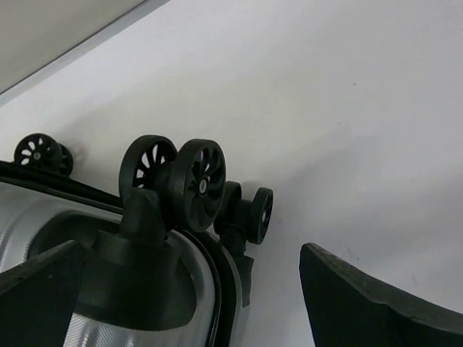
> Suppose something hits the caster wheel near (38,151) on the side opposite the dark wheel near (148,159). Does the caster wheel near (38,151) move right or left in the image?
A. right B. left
A
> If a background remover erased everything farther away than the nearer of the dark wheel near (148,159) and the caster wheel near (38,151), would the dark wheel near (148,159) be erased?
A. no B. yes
A
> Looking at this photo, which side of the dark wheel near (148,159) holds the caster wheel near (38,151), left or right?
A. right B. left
B
